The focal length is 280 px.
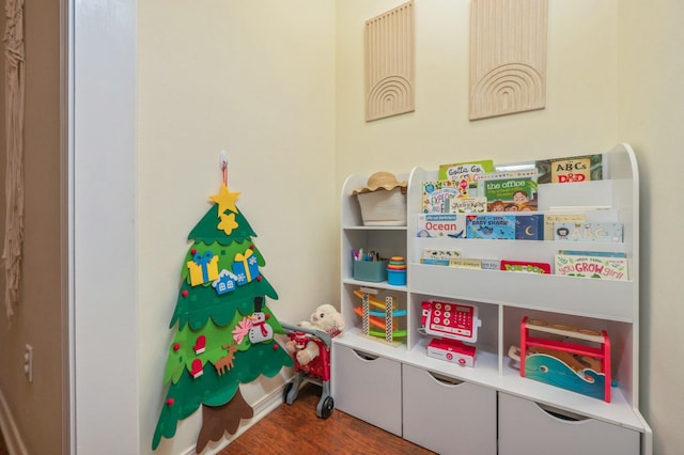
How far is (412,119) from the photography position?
1696 mm

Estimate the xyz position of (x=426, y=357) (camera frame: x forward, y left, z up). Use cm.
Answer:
(133, -40, -61)

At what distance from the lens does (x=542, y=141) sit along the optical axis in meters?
1.36

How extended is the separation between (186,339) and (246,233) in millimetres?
492

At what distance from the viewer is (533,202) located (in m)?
1.25

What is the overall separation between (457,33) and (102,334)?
2.02m

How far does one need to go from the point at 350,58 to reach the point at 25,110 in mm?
1668

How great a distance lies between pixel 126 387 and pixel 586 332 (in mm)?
1620

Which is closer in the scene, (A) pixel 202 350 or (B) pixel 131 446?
(B) pixel 131 446

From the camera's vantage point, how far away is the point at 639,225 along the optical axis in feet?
3.48

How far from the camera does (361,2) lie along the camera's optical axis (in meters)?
1.85

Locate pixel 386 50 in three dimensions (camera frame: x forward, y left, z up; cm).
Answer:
(176, -28, 110)

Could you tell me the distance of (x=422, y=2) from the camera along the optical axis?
163cm

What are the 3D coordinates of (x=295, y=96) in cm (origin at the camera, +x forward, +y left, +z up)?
(166, 27, 77)

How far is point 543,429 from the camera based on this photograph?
1.02m

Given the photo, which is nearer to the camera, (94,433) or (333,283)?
(94,433)

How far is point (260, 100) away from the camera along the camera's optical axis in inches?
56.9

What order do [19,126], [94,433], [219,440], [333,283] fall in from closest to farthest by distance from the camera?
[94,433], [19,126], [219,440], [333,283]

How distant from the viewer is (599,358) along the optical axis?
110 centimetres

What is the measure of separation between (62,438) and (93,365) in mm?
229

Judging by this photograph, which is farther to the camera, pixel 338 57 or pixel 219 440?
pixel 338 57

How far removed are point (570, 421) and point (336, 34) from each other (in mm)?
2405

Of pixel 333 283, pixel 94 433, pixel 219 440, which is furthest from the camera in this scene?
pixel 333 283
